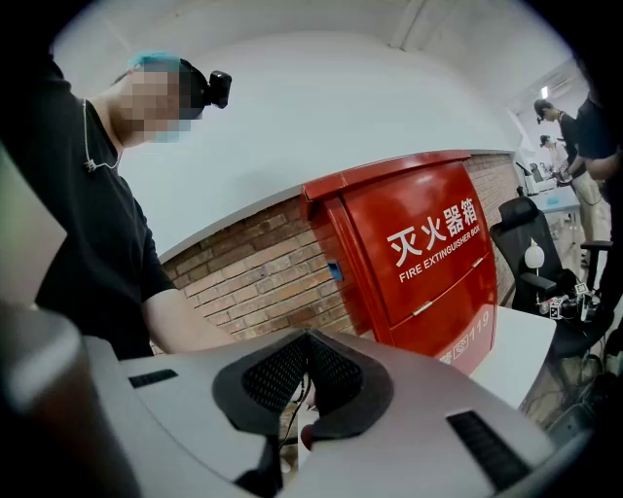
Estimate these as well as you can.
Depth reading at the fire extinguisher box near (428, 254)?
Options: 48.9cm | 18.1cm | 29.7cm | 11.0cm
Answer: 18.1cm
I'd like to know the distance between the brick wall near (254, 272) and the fire extinguisher box near (428, 254).
Options: 57.8cm | 26.4cm | 39.1cm
Answer: 57.8cm
What's the camera's distance to the brick wall near (254, 272)?
Options: 28.4cm | 58.8cm | 13.8cm
Answer: 58.8cm
am i right that the point at (390, 233) is further from camera than the point at (257, 126)
Options: No | Yes
Answer: No
I'm trying to tell which is farther from the camera, the point at (197, 263) or the point at (374, 336).
Options: the point at (197, 263) | the point at (374, 336)
Answer: the point at (197, 263)
Along the viewing direction, how far away is the point at (349, 254)?
Options: 8.1cm | 17.7cm
Answer: 17.7cm
What distance is the point at (436, 168) from the camera at?
Options: 58.5cm | 32.6cm | 104.8cm | 18.2cm
Answer: 18.2cm
